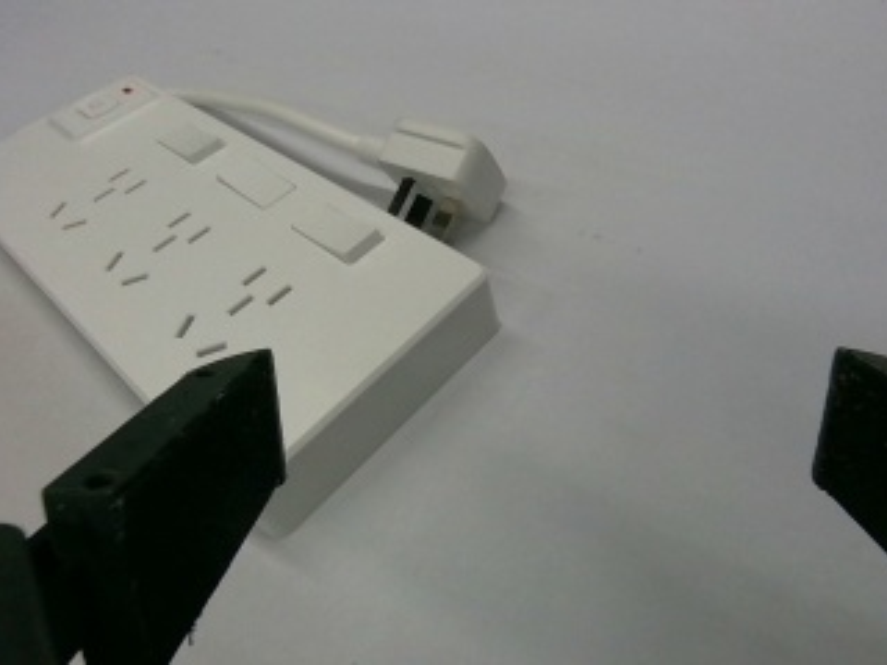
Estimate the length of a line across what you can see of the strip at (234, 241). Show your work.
Actual span ≈ 8.6 cm
Edges: (109, 362), (309, 170)
Apparent span = √((309 - 109)² + (362 - 170)²) = 277 px
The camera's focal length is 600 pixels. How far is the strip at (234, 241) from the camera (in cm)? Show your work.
Depth = focal length × actual span / apparent span = 600 × 8.6 / 277 = 18.6 cm
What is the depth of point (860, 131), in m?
0.223
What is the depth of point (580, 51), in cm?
28.1
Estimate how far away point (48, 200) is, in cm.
21.0
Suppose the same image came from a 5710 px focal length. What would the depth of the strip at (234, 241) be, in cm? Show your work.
Depth = focal length × actual span / apparent span = 5710 × 8.6 / 277 = 177.3 cm
